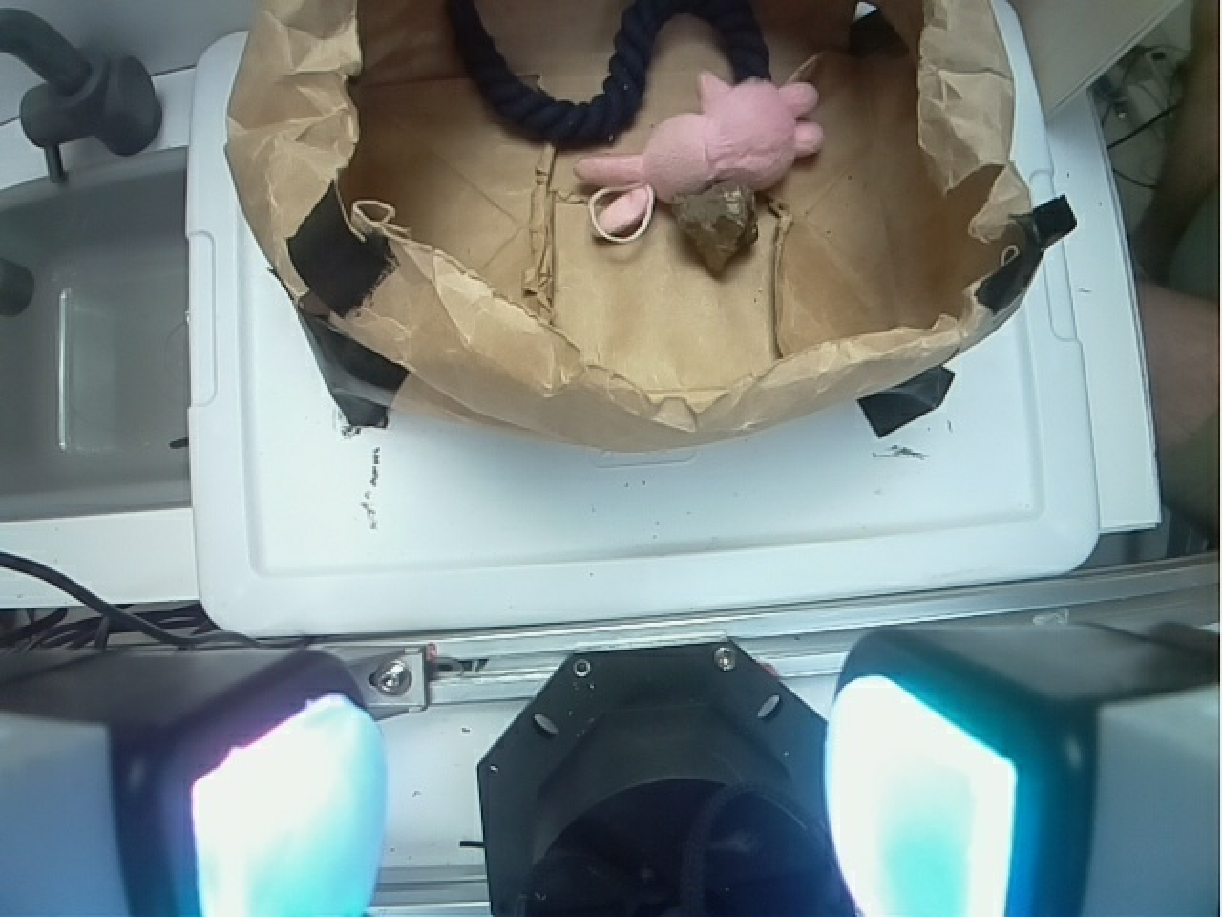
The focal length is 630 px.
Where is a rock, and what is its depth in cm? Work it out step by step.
Pixel: (715, 222)
Endpoints: (688, 242), (754, 209)
Size in pixels = sqrt((754 - 688)^2 + (242 - 209)^2) = 74 px
Physical size: about 3.0 cm
Depth = focal length * physical size / size in pixels = 630 * 3.0 / 74 = 25.5 cm
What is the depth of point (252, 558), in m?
0.286
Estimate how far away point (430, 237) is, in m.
0.289
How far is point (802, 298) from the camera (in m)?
0.278
